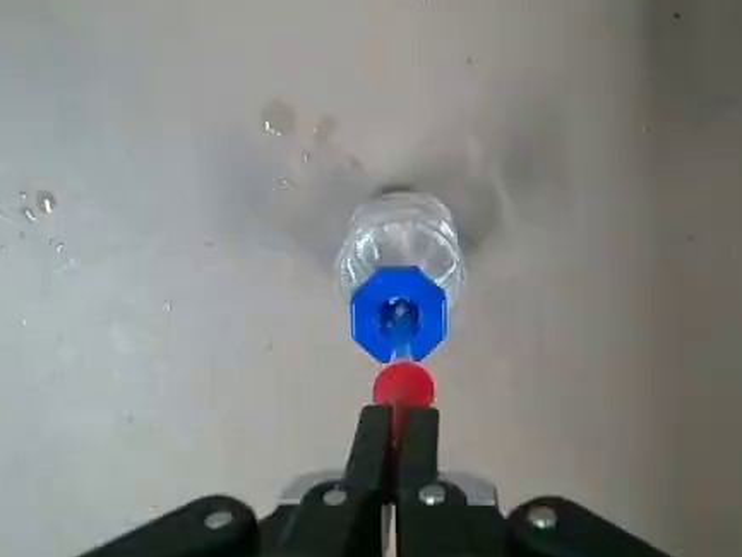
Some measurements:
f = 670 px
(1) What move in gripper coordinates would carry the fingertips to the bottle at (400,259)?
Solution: 0.7 centimeters left / 2.1 centimeters up / 11.1 centimeters forward
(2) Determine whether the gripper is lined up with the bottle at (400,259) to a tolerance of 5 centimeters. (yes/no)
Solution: yes
